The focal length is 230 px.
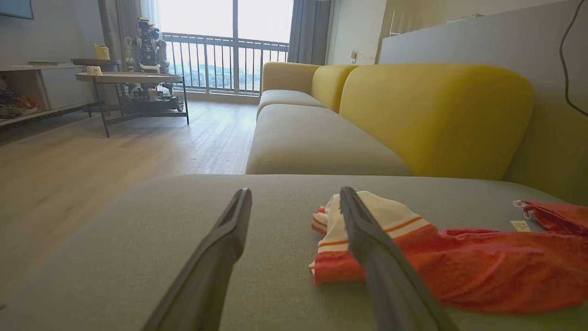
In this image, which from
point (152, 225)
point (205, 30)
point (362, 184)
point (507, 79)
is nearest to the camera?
point (152, 225)

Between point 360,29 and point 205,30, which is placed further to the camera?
point 205,30

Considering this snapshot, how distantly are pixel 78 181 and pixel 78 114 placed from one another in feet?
6.146

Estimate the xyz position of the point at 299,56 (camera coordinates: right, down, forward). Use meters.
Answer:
(0.060, -1.898, 3.569)

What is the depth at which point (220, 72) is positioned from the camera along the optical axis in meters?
3.789

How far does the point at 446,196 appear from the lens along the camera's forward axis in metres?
0.474

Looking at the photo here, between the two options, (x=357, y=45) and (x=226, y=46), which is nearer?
(x=357, y=45)

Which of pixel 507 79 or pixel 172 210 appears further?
pixel 507 79

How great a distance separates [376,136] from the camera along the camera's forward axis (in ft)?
3.657

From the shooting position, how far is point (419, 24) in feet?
5.673

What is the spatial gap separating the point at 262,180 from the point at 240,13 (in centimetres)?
400.5

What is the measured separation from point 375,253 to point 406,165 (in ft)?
2.797

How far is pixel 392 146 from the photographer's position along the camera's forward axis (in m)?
0.961

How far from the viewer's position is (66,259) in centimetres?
27.4

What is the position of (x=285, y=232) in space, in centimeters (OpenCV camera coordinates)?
(-1.5, 8.5, 33.2)

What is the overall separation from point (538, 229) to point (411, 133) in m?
0.530

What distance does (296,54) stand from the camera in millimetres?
3558

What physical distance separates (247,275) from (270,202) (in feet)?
0.518

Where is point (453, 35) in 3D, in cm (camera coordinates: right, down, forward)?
(76.7, -67.7, 105.7)

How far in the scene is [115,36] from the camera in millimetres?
2816

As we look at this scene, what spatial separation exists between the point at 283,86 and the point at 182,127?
1348mm

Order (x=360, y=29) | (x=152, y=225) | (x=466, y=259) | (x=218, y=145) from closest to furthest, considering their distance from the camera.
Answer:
(x=466, y=259), (x=152, y=225), (x=218, y=145), (x=360, y=29)

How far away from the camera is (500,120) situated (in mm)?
683
